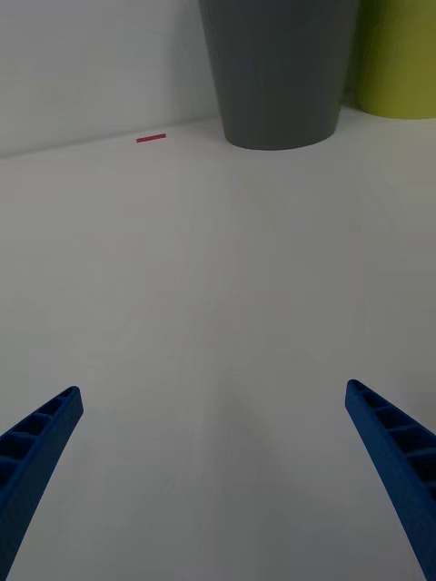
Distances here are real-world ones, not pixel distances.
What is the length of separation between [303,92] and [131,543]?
1.458 ft

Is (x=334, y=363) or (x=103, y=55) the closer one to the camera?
(x=334, y=363)

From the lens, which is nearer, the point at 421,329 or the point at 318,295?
the point at 421,329

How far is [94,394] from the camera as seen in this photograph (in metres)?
0.201

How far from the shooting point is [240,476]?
0.155m

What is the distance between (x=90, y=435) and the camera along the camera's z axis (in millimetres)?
181

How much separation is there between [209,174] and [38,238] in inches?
7.91

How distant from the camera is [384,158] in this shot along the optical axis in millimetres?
396

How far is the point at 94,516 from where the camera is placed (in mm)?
150

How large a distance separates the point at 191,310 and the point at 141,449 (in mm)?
102

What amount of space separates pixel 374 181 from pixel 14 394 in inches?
14.25

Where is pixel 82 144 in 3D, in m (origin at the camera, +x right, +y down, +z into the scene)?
(-0.217, -0.238, 0.572)

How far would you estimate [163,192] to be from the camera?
40.0 centimetres

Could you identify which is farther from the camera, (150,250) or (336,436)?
(150,250)

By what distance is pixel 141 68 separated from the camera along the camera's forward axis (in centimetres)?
52.2

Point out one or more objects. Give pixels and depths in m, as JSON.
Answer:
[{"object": "gray bin", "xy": [278, 73], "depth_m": 0.393}]

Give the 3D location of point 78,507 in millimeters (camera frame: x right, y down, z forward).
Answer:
(-60, 94, 153)

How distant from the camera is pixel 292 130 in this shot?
0.437 m
